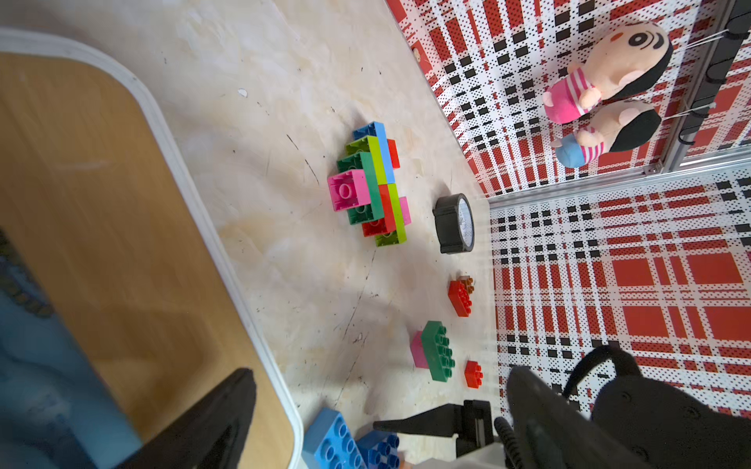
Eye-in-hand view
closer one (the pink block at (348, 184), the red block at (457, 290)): pink block
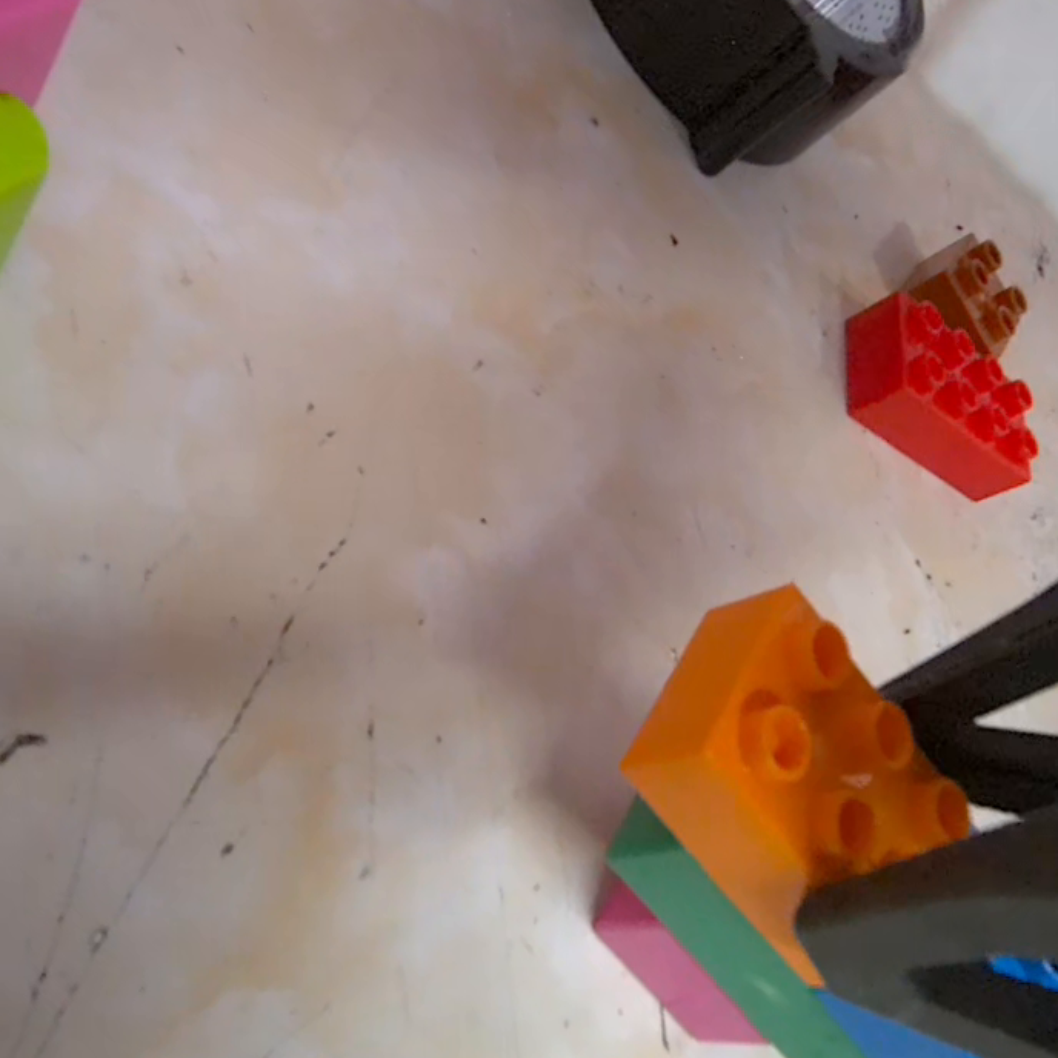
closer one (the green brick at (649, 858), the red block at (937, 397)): green brick
